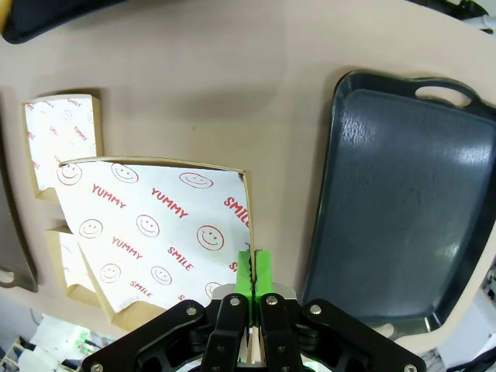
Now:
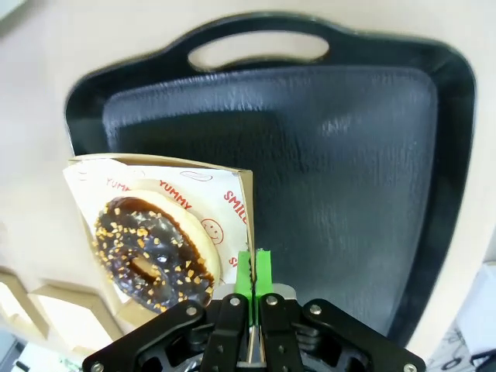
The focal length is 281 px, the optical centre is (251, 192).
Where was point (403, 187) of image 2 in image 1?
[478, 181]
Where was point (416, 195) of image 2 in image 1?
[482, 186]
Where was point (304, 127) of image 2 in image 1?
[449, 139]
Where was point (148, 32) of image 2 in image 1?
[390, 61]
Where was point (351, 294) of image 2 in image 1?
[441, 248]
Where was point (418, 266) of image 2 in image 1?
[477, 231]
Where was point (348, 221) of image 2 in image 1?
[453, 196]
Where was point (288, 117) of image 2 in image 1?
[444, 132]
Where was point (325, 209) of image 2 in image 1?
[446, 187]
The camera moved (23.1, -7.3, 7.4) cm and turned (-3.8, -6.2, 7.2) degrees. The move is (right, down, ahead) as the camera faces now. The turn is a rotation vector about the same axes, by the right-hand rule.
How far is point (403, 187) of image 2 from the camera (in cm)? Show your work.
Same point in image 1: (478, 181)
Lens distortion: too large to triangulate
Estimated depth ~ 19.2 cm
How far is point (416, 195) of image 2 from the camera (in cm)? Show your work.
Same point in image 1: (482, 186)
Lens distortion: too large to triangulate
Estimated depth ~ 19.3 cm
